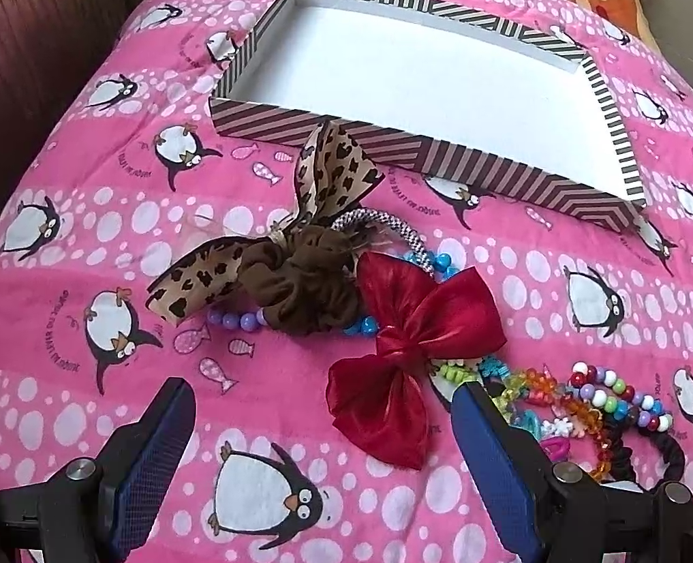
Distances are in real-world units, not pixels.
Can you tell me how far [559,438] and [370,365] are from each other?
11.2 cm

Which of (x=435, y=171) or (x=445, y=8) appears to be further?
(x=445, y=8)

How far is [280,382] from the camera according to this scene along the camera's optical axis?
0.672 ft

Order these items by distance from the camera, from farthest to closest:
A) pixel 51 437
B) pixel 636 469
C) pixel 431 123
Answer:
1. pixel 431 123
2. pixel 636 469
3. pixel 51 437

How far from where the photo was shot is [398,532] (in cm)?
17.4

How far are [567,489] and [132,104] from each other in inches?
14.00

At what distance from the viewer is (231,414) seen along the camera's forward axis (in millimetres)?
193

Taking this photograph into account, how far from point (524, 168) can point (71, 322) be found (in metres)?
0.297

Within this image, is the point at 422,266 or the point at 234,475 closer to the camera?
the point at 234,475

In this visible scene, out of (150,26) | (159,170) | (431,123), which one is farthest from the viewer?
(150,26)

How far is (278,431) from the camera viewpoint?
0.629 feet

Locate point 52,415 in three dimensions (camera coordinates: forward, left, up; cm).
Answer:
(17.5, 15.5, -7.1)

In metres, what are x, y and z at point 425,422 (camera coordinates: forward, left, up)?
(0.191, -0.038, -0.067)

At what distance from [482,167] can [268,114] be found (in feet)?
0.480

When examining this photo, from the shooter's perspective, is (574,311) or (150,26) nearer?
(574,311)

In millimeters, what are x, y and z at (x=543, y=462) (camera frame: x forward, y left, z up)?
(77, -43, -38)

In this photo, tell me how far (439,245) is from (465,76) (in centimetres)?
20.2

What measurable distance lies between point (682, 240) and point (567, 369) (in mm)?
209

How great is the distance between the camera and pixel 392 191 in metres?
0.274

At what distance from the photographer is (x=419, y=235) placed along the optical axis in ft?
0.843

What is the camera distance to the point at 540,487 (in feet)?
0.228

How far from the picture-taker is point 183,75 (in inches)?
12.26

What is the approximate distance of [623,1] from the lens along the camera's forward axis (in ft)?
1.452
